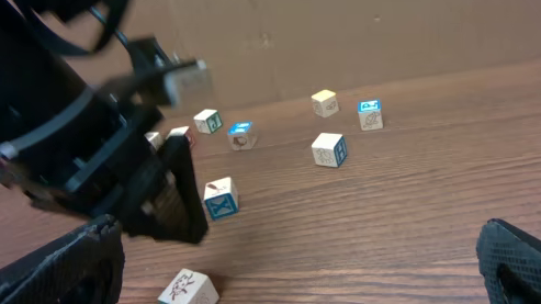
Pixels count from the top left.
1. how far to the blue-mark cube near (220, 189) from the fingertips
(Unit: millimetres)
324 mm
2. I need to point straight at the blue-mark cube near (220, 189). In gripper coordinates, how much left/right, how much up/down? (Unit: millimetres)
left 101 mm, then down 179 mm
